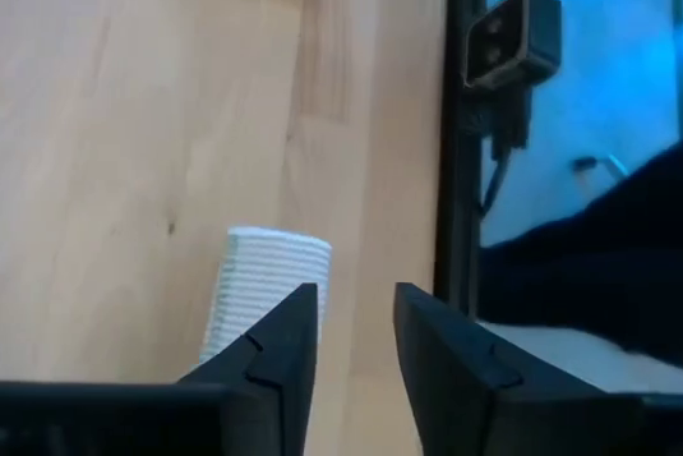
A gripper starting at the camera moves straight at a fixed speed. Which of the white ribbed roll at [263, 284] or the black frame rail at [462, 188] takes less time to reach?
the white ribbed roll
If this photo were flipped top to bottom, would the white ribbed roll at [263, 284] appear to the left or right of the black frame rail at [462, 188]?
left
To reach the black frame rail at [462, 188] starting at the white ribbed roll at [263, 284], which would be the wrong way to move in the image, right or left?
left
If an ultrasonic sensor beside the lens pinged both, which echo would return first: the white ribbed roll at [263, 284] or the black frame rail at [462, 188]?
the white ribbed roll
